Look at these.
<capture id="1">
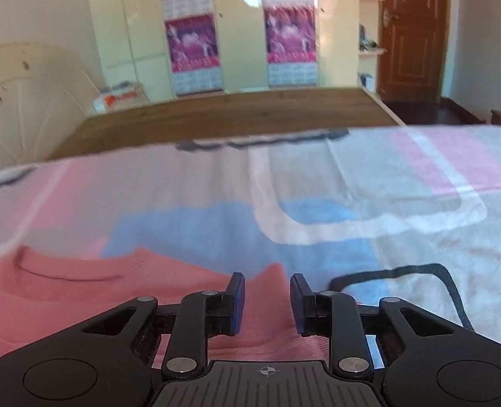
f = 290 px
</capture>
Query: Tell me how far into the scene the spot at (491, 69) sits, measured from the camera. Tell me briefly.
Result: Around 1.83 m.
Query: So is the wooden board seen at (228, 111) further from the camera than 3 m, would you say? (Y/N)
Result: N
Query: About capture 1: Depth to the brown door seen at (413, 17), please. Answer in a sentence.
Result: It's 2.19 m away.
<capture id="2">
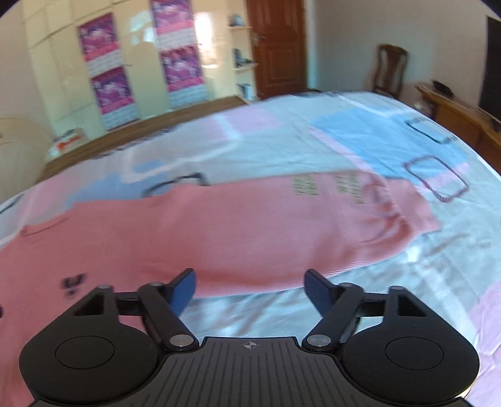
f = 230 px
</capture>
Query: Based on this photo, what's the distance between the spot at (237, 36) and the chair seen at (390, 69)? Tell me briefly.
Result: Approximately 1.79 m.
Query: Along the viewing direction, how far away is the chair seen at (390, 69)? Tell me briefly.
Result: Depth: 1.65 m.
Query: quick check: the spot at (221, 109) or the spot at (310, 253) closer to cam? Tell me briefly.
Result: Closer: the spot at (310, 253)
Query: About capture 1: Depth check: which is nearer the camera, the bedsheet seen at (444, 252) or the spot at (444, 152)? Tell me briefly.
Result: Should be the bedsheet seen at (444, 252).
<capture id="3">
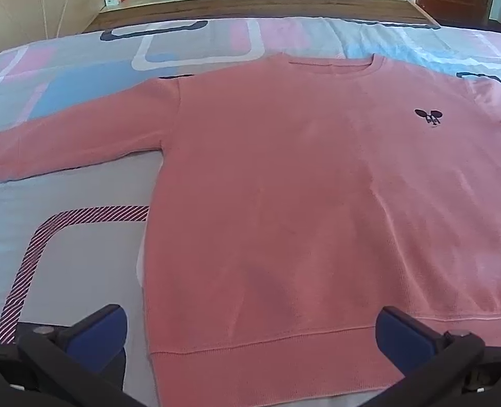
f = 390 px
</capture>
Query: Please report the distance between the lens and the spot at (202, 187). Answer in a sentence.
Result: Its depth is about 0.45 m.
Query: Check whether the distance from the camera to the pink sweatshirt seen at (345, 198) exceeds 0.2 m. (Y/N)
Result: Y
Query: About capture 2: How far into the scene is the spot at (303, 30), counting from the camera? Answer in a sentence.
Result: It's 2.47 m away.
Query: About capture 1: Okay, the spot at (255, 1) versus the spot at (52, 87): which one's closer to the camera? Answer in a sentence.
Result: That's the spot at (52, 87).
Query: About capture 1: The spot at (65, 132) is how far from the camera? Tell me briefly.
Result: Depth: 1.64 m.
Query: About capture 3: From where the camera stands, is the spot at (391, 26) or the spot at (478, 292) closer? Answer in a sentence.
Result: The spot at (478, 292) is closer to the camera.
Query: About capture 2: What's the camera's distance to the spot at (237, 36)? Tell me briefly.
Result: Depth: 2.23 m.
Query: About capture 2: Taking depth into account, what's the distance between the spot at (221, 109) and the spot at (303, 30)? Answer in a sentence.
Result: They're about 2.20 m apart.
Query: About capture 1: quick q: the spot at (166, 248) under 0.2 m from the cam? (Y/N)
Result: N
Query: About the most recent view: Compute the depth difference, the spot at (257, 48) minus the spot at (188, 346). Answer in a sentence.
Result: My estimate is 0.41 m.
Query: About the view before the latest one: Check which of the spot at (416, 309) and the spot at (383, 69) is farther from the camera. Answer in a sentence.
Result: The spot at (383, 69) is deeper.
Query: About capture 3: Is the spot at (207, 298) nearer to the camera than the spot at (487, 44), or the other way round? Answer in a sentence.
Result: The spot at (207, 298) is closer.
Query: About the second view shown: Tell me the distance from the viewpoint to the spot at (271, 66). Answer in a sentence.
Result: I'd say 2.71 m.
